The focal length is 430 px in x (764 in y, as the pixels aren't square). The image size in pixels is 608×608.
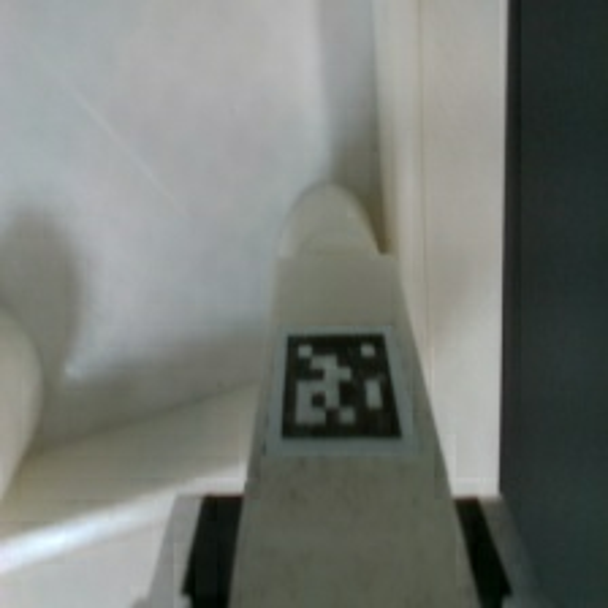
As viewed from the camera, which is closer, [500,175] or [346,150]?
[500,175]

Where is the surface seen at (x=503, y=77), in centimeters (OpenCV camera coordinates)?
(4.8, -3.1, 10.6)

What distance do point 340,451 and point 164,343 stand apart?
9.7 cm

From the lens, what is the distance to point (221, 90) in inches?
5.08

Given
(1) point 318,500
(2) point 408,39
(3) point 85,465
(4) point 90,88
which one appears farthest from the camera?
(3) point 85,465

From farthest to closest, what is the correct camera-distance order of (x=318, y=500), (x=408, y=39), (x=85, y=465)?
(x=85, y=465) → (x=408, y=39) → (x=318, y=500)

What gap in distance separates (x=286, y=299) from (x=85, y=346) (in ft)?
0.298

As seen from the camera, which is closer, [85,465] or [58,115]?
[58,115]

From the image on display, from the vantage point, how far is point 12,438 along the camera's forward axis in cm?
13.9

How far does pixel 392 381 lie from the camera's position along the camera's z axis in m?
0.078

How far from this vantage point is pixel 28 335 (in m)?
0.145

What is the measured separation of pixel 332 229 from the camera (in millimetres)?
119

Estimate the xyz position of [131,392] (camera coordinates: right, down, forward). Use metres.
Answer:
(-0.063, 0.019, 0.153)

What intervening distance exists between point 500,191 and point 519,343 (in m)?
0.056

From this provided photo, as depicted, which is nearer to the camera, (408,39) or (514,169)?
(408,39)

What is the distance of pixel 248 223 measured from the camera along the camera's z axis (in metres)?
0.140

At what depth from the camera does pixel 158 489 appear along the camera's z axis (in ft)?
0.447

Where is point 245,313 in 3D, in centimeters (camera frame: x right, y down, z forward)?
(-2.2, 0.3, 14.7)

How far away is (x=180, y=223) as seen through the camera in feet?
0.455

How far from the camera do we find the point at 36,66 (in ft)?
0.410

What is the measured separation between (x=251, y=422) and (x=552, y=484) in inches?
4.81

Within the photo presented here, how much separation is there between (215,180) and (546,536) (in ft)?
0.512

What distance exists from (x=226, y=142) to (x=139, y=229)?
0.108 feet
